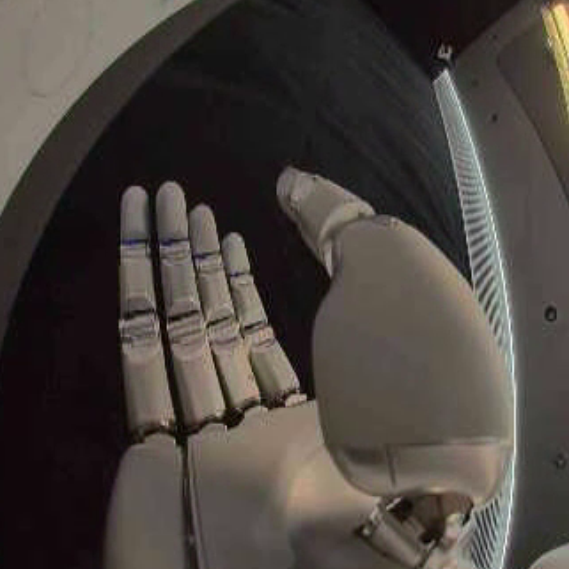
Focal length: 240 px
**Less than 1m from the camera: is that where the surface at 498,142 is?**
No

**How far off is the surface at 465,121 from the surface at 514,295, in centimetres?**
172.4cm

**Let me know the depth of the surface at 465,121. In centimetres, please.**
193.0cm

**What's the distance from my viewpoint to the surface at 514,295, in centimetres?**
126.1cm

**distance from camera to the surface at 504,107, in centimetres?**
145.8cm

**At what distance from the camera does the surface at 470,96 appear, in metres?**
1.876m

